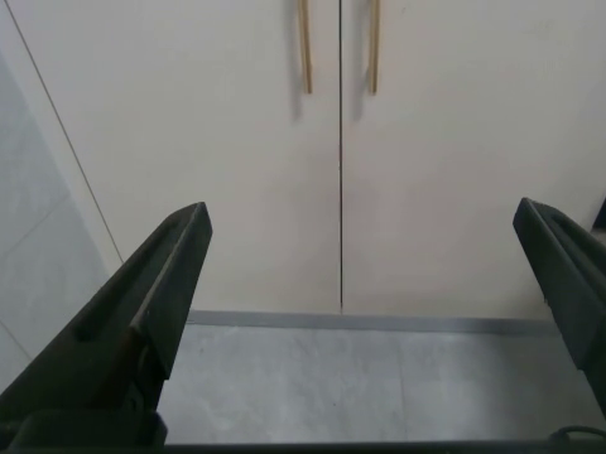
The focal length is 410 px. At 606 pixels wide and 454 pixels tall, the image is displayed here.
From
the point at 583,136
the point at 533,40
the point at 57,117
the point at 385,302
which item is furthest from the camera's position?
the point at 385,302

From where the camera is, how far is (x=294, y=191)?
24.99 inches

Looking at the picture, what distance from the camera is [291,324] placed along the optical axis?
0.891m

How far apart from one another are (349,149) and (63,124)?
0.404 m

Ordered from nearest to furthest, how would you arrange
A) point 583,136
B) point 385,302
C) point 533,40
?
1. point 533,40
2. point 583,136
3. point 385,302

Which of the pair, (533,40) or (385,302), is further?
(385,302)

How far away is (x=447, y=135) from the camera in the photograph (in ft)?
1.813

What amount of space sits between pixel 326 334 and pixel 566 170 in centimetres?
55.3

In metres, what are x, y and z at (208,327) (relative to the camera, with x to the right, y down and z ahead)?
(-0.204, 0.221, 0.918)

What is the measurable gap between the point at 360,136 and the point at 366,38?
0.418ft

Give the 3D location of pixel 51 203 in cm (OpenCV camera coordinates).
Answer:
(-37.1, -3.4, 63.7)

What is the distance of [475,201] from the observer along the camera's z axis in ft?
2.003

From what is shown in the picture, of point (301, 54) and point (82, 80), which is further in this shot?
point (82, 80)

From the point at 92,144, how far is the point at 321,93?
342mm

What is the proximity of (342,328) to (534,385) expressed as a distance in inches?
15.59

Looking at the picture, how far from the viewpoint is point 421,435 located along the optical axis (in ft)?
2.322

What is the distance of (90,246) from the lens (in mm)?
716

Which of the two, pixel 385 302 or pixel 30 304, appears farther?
pixel 385 302

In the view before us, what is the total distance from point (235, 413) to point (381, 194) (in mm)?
483

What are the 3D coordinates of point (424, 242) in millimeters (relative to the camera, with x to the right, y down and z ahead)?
(202, 27, 670)

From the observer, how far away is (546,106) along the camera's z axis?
1.685ft

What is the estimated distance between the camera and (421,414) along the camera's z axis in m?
0.738

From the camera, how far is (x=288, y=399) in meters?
0.776
